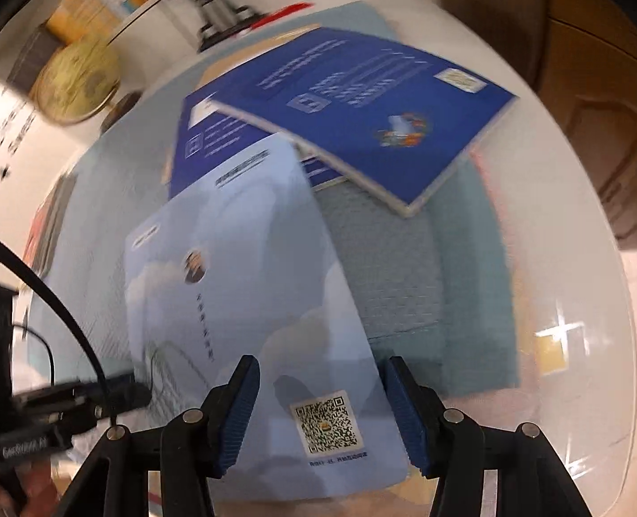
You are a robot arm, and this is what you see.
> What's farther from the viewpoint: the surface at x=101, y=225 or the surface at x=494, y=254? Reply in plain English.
The surface at x=101, y=225 is deeper.
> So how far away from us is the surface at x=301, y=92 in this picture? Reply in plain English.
The depth is 17.9 cm.
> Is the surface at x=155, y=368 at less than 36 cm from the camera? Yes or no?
yes
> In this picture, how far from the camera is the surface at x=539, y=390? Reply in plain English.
It's about 9.2 cm away.
